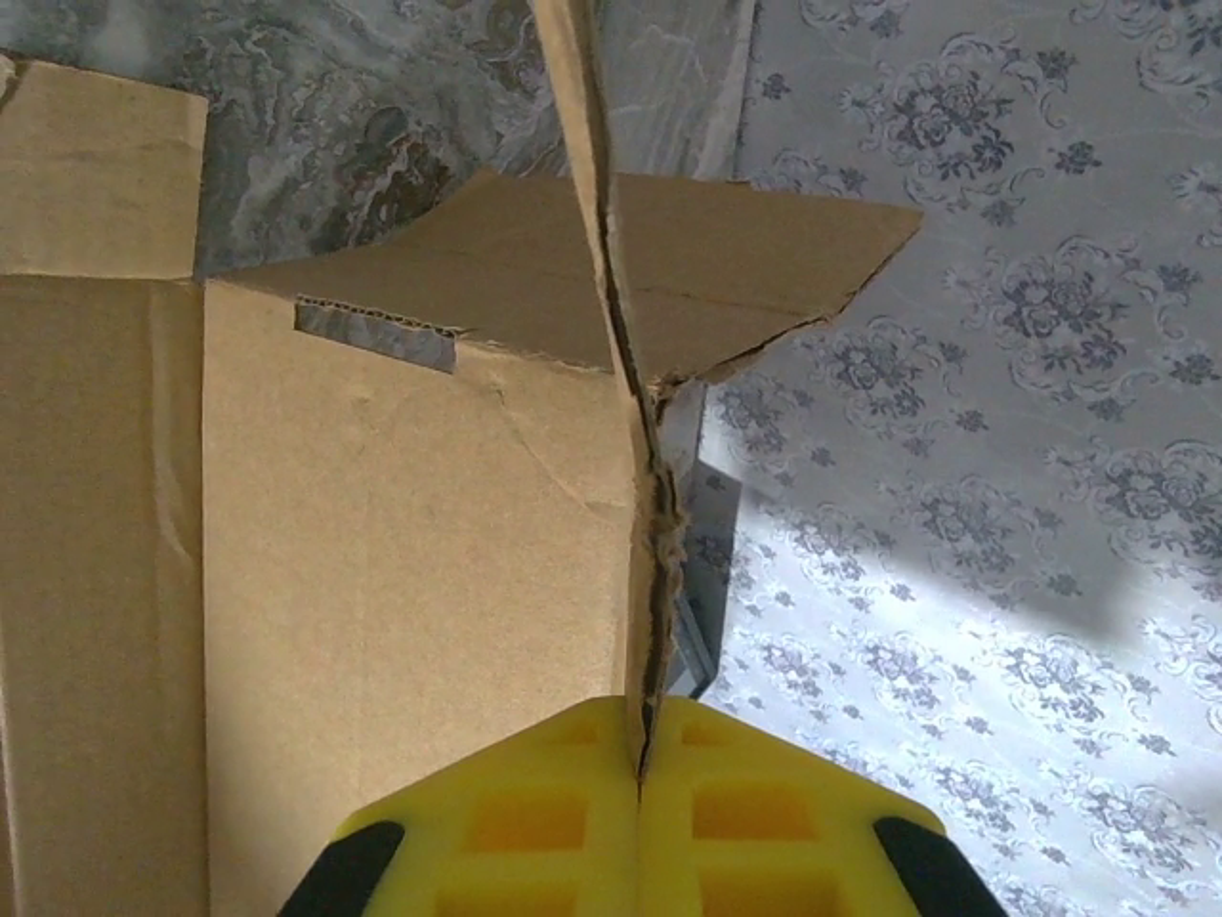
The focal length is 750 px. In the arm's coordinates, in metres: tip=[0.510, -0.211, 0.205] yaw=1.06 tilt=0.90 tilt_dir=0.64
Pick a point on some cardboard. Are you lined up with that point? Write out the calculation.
Cardboard: at (100, 151)
Going straight down, the gripper lands at: (70, 265)
Offset right in the picture ~ 0.017 m
Offset up in the picture ~ 0.022 m
Picture right, in the arm's axes = (cos(yaw), sin(yaw)) = (cos(1.06), sin(1.06)) = (0.489, 0.872)
Picture up, in the arm's axes = (-sin(yaw), cos(yaw)) = (-0.872, 0.489)
Move = offset right * picture right + offset up * picture up = 0.017 * (0.489, 0.872) + 0.022 * (-0.872, 0.489) = (-0.011, 0.026) m
Goal = tip + move = (0.510, -0.211) + (-0.011, 0.026) = (0.499, -0.185) m
Distance to move = sqrt((-0.011)**2 + 0.026**2) = 0.028 m
Lined up (within 0.02 m)? 0.028 >= 0.02, so no
